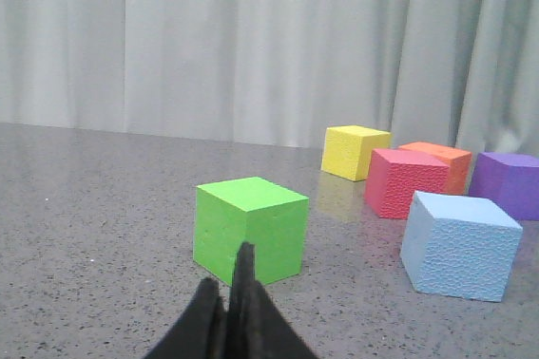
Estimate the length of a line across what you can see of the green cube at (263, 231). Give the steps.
True size: about 8.3 cm
Endpoints: (194, 231), (306, 231)
Size in pixels = 306 - 194 = 112 px
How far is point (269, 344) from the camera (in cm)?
8.6
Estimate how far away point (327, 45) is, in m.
0.719
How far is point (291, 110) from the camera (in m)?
0.762
